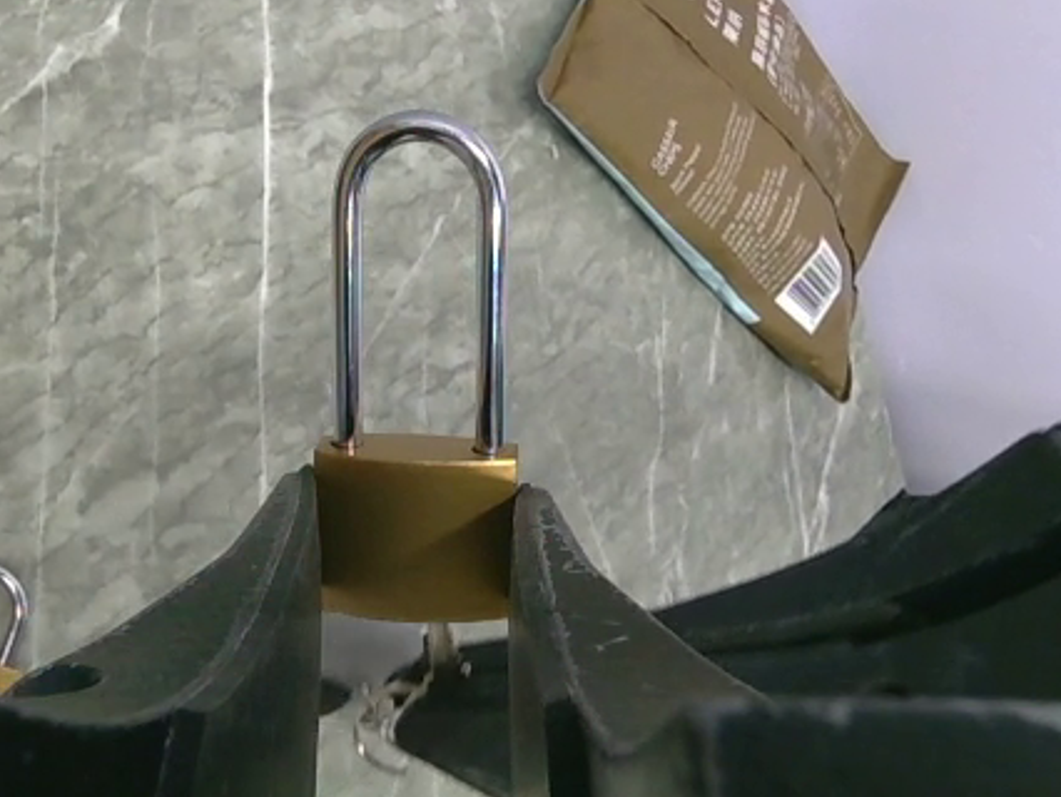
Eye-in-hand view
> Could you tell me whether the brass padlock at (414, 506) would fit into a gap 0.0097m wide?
no
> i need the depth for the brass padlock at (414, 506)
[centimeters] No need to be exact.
14cm
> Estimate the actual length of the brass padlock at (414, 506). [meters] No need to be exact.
0.07m
